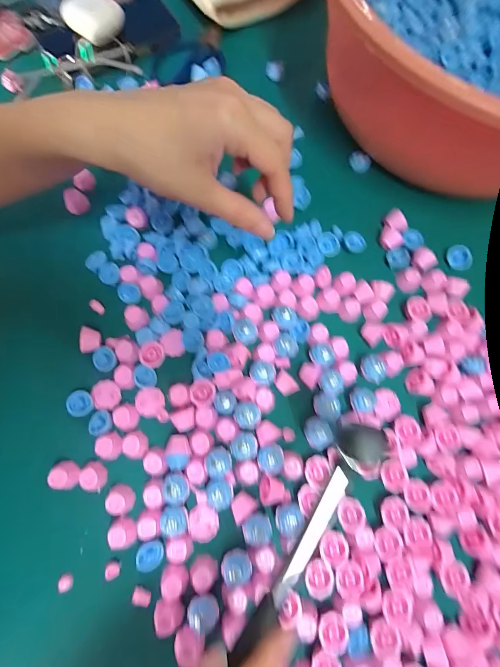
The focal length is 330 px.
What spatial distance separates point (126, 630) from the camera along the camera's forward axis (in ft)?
0.740

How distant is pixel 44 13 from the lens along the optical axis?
35.5 cm

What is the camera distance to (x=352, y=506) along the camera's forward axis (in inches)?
9.86

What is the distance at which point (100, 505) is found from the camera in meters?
0.252

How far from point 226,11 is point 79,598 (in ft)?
1.874

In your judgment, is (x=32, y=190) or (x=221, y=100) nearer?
(x=221, y=100)

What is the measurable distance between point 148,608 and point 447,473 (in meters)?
0.245

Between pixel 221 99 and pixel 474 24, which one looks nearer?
pixel 221 99

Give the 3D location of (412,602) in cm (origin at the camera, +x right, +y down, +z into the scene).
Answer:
(11.9, 19.7, 23.9)

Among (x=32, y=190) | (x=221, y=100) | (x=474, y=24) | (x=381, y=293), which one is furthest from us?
(x=474, y=24)

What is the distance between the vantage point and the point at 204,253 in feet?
0.983

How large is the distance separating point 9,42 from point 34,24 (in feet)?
0.119

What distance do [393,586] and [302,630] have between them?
7.2 cm

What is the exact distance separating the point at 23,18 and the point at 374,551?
2.039ft

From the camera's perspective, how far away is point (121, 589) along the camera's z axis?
0.235 meters

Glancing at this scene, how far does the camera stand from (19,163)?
201 millimetres

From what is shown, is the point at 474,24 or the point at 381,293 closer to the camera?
the point at 381,293

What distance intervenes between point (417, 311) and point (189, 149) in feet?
0.764

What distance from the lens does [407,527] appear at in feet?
0.811

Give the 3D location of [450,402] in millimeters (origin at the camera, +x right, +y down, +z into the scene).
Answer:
(169, 58, 274)

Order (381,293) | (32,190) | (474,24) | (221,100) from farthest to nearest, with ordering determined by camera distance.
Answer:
(474,24), (381,293), (32,190), (221,100)

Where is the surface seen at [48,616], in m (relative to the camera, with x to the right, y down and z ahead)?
(-0.143, 0.200, 0.231)

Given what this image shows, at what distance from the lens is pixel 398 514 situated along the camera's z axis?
0.818ft
